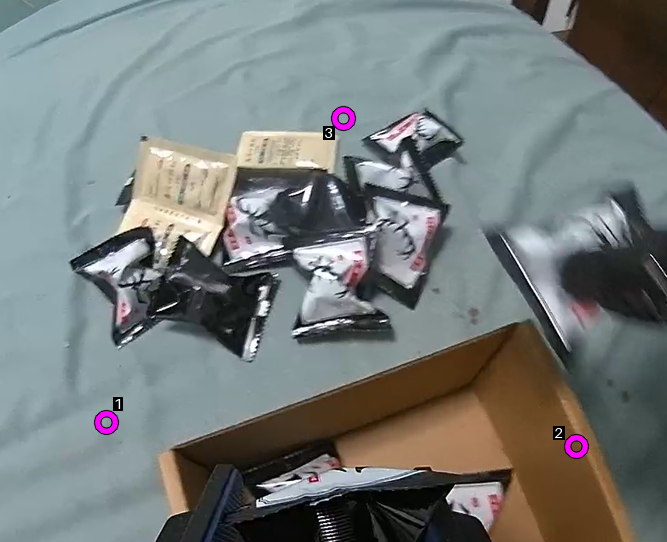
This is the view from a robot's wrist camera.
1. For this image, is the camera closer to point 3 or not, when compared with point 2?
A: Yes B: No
B
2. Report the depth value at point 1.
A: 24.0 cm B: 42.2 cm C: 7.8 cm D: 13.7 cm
A
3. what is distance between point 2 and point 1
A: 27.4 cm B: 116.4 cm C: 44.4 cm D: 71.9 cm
A
